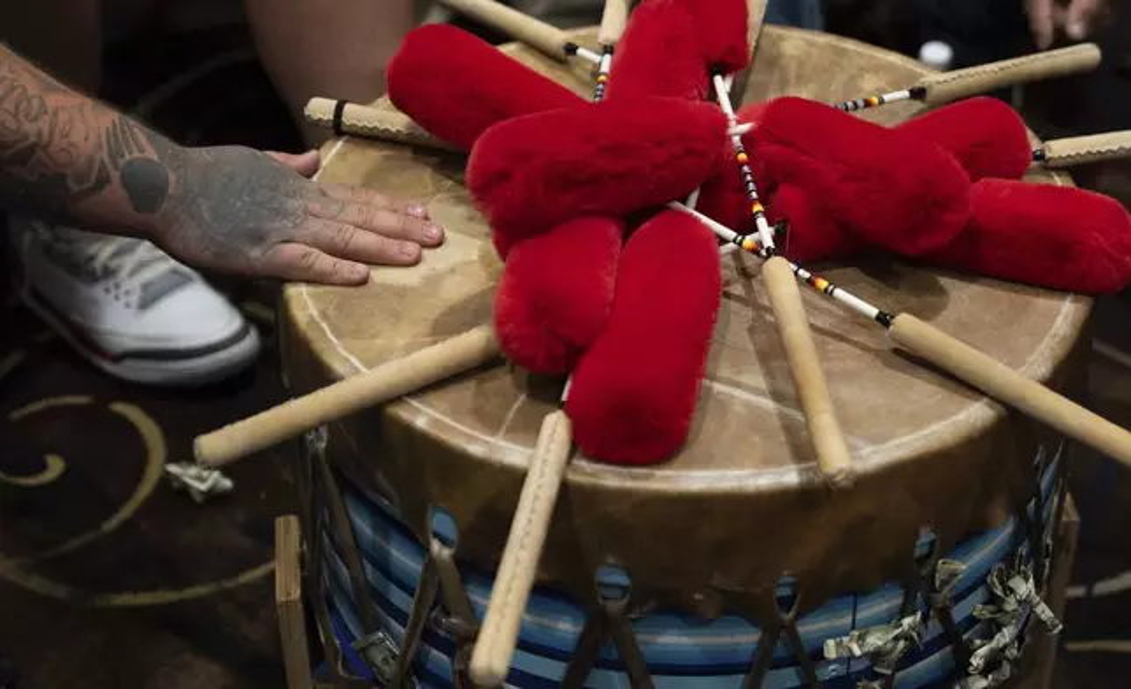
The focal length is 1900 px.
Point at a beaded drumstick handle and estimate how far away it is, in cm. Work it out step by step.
Location: (348, 396)
Endpoints: (197, 456), (496, 340)
Span in pixels = √((496 - 197)² + (456 - 340)²) = 321 px
True span ≈ 18.2 cm
Distance = focal length × true span / span in pixels = 1900 × 18.2 / 321 = 107.7 cm
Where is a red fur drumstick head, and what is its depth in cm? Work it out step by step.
Location: (592, 162)
Endpoints: (468, 187), (724, 134)
Span in pixels = √((724 - 468)² + (187 - 134)²) = 261 px
True span ≈ 15.6 cm
Distance = focal length × true span / span in pixels = 1900 × 15.6 / 261 = 113.6 cm
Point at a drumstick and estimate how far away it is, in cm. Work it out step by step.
Location: (794, 327)
Endpoints: (717, 74), (843, 485)
Span in pixels = √((843 - 717)² + (485 - 74)²) = 430 px
True span ≈ 24.1 cm
Distance = focal length × true span / span in pixels = 1900 × 24.1 / 430 = 106.5 cm
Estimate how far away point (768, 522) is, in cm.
106.2
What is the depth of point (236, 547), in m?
1.669
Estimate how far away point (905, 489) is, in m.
1.074
